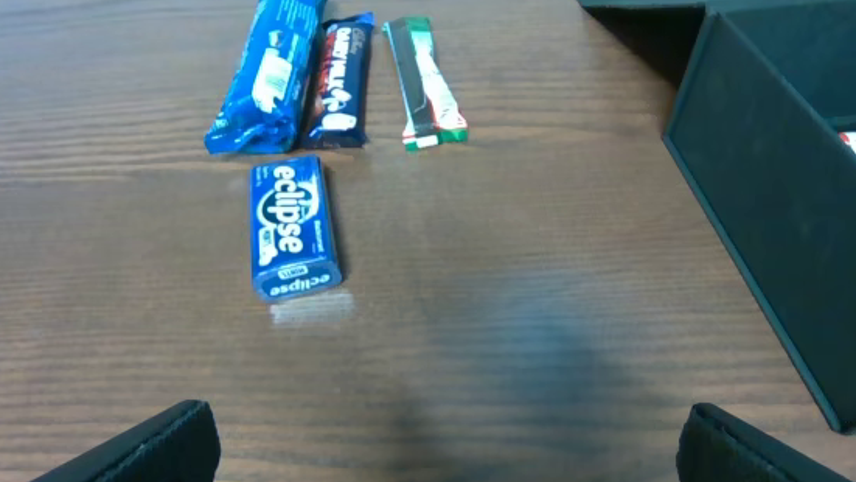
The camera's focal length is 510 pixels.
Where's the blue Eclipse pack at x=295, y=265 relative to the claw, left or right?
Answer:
For the blue Eclipse pack at x=295, y=265, it's left.
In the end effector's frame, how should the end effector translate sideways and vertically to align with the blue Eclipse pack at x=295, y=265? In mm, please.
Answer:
The gripper should go 68 millimetres left and 36 millimetres down.
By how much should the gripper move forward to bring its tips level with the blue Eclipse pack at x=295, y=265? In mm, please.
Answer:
136 millimetres from the fingertips.
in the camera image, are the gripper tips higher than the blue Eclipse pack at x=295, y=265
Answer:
No.
